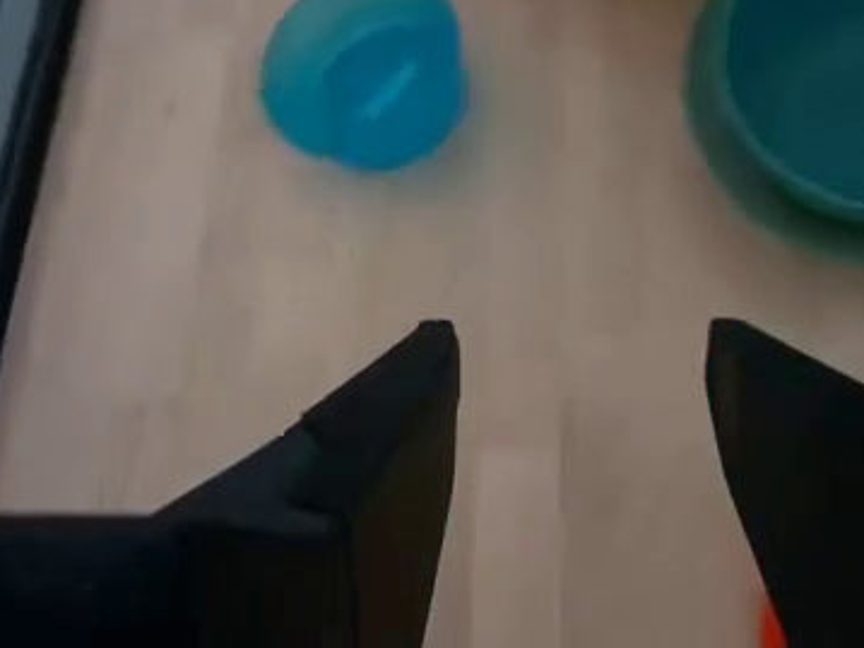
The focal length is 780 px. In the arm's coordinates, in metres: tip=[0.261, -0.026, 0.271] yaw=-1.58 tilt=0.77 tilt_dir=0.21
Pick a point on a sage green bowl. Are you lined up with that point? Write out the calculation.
Sage green bowl: pixel (744, 184)
Spot straight below the gripper: (671, 493)
Offset right in the image ≈ 0.043 m
Offset up in the image ≈ 0.120 m
Image right, in the arm's axes = (cos(yaw), sin(yaw)) = (cos(-1.58), sin(-1.58)) = (-0.009, -1.000)
Image up, in the arm's axes = (-sin(yaw), cos(yaw)) = (1.000, -0.009)
Move = offset right × image right + offset up × image up = 0.043 × (-0.009, -1.000) + 0.120 × (1.000, -0.009) = (0.120, -0.044) m
Target = tip + move = (0.261, -0.026) + (0.120, -0.044) = (0.381, -0.070) m
Distance to move = √(0.120² + (-0.044)²) = 0.128 m
Lined up (within 0.02 m)? 0.128 ≥ 0.02, so no
